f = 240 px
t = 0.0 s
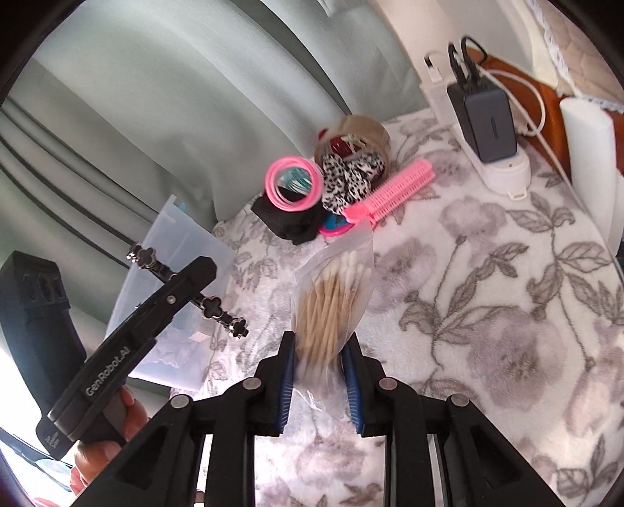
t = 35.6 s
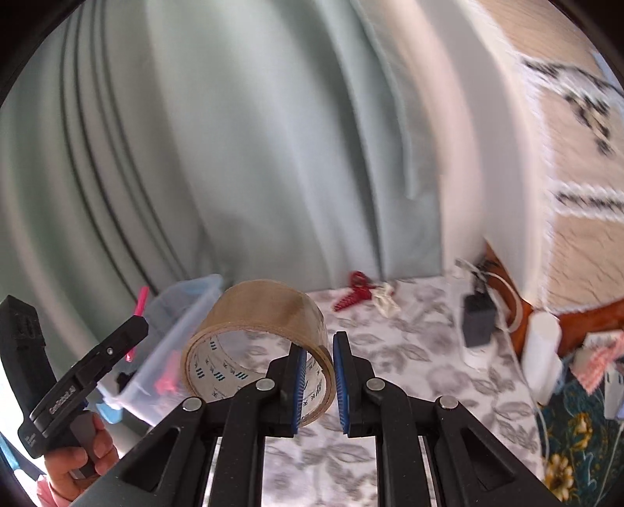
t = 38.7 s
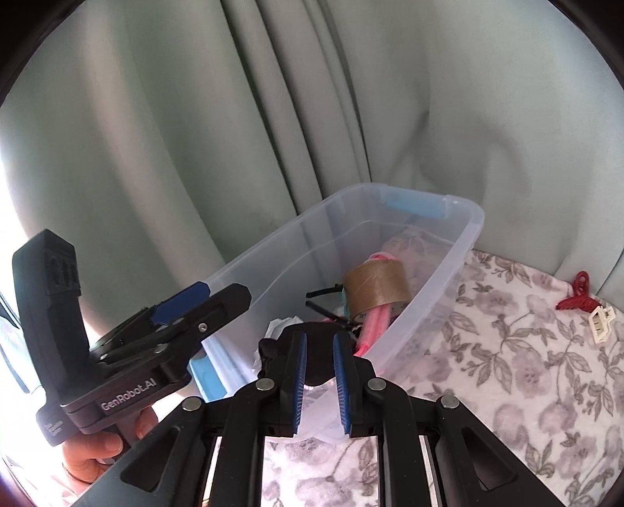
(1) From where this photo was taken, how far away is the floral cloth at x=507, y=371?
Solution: 0.213 m
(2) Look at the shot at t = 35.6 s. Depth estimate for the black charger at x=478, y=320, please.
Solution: 0.269 m
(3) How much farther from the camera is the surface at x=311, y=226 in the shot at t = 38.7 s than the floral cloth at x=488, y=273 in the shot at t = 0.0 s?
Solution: 0.177 m
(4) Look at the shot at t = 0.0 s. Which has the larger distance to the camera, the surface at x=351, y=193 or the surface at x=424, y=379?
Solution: the surface at x=351, y=193
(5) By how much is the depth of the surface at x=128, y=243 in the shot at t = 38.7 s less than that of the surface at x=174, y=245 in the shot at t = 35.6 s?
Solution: 0.342 m
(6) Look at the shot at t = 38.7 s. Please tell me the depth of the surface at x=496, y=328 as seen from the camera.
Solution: 0.263 m
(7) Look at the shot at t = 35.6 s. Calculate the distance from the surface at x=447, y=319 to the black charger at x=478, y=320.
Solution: 0.109 m
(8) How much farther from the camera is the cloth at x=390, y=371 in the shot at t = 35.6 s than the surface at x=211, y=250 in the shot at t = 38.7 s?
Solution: 0.069 m
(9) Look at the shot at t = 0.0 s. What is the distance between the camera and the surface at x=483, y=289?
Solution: 0.141 m
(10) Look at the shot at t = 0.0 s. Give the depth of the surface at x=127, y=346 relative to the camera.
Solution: 0.077 m
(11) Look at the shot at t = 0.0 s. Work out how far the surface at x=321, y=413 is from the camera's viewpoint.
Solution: 0.176 m
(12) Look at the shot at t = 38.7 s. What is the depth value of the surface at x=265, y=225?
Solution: 0.350 m
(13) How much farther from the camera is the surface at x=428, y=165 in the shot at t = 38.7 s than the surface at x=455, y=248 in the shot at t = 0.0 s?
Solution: 0.181 m
